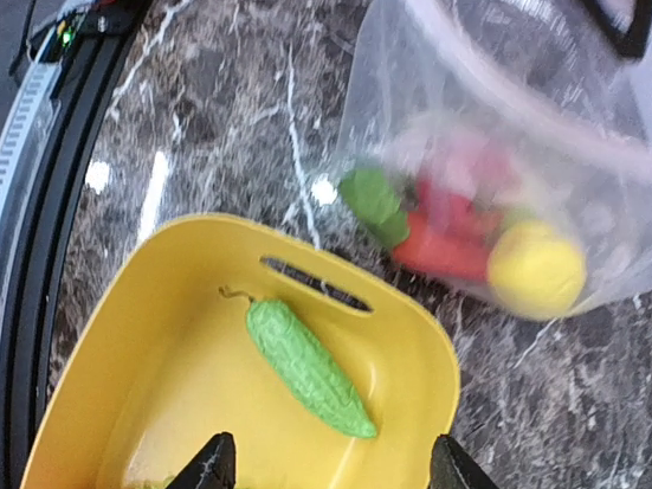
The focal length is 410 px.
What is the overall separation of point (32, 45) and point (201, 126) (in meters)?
0.28

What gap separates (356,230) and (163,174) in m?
0.18

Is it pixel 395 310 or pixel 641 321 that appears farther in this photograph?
pixel 641 321

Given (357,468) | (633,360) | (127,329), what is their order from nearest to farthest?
(127,329), (357,468), (633,360)

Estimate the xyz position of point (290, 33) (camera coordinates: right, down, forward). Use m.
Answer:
(-0.040, -0.236, 0.413)

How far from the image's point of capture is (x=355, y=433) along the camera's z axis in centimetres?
27.6

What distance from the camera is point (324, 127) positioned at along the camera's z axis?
38.3cm

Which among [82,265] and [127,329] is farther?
[82,265]

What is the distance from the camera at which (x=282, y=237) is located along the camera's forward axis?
226 millimetres

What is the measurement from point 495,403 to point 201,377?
0.26 meters

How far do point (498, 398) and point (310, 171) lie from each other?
0.899 ft

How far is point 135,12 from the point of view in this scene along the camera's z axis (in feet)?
1.28

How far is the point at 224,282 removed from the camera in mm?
308

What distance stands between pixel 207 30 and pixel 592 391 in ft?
1.89

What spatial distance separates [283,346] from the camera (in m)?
0.28

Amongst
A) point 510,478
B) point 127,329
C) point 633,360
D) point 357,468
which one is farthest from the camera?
point 633,360

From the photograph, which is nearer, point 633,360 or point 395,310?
point 395,310

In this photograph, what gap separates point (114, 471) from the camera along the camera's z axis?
0.27m

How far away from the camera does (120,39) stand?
38.5 cm

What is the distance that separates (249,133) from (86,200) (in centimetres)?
16.7

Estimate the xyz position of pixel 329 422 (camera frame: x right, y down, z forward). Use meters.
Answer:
(0.002, 0.130, 0.278)

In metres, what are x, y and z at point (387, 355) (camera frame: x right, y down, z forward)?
(0.047, 0.085, 0.301)

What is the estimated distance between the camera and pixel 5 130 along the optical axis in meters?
0.34
